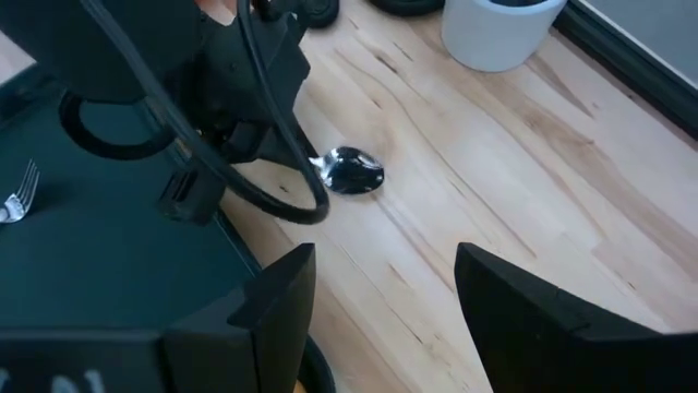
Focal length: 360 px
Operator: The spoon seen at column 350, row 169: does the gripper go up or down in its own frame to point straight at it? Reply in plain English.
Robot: In the tool frame, pointing straight at the spoon seen at column 350, row 169 requires the gripper to move down.
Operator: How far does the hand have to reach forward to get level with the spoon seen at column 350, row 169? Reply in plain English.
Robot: Measured along the approach axis, the fingertips are short of the spoon seen at column 350, row 169 by 20.4 cm.
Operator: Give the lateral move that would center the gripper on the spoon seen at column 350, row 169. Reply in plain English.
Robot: With respect to the gripper tips, the lateral displacement of the spoon seen at column 350, row 169 is 1.1 cm to the left.
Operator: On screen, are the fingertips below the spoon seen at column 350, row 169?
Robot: Yes.
